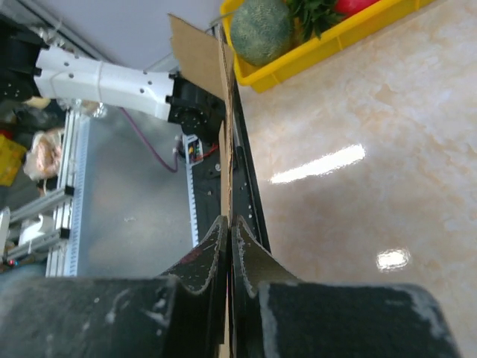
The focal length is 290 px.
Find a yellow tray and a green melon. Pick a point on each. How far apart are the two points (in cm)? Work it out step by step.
Yellow tray: at (383, 13), depth: about 46.2 cm
Green melon: at (262, 26), depth: about 49.2 cm
Offset across the image: about 19.1 cm
Depth offset = 49.2 - 46.2 = 3.0 cm
Total distance = sqrt(offset across the image^2 + depth offset^2) = sqrt(19.1^2 + 3.0^2) = 19.3 cm
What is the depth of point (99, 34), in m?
0.698
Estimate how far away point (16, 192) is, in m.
2.740
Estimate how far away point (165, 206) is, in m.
0.611
